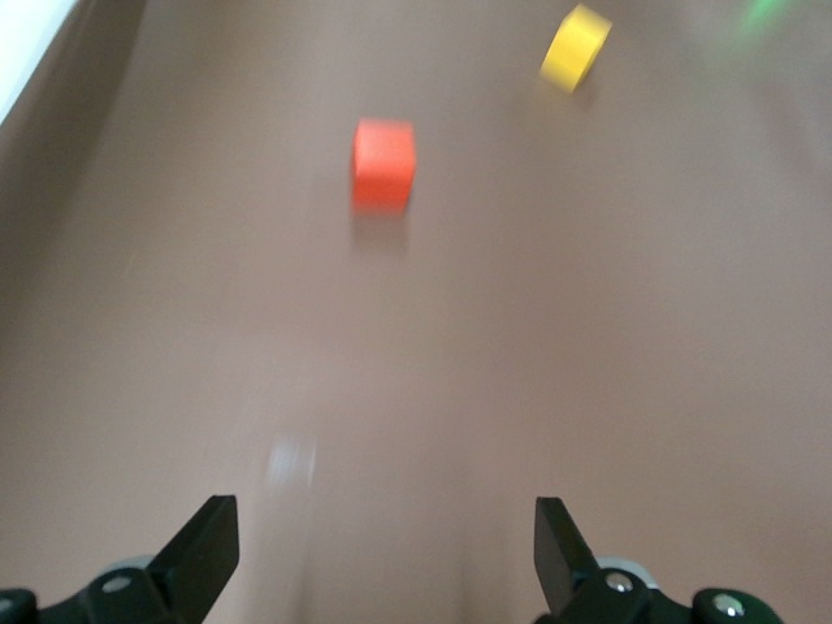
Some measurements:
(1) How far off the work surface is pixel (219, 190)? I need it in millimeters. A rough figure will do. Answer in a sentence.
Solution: Its height is 0 millimetres.
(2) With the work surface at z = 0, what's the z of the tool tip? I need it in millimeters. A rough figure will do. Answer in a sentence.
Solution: I'd estimate 188 millimetres.
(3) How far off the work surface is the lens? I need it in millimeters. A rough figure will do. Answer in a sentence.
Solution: It's 361 millimetres up.
